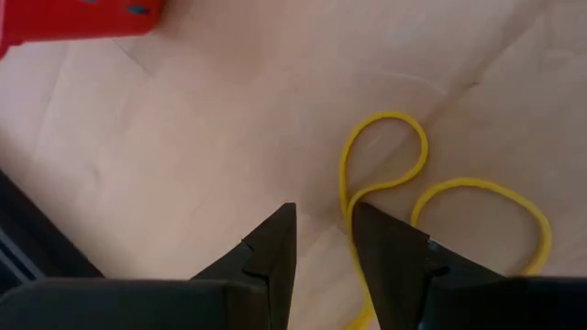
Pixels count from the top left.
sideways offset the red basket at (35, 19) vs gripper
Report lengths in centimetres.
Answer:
Left 7.8 cm.
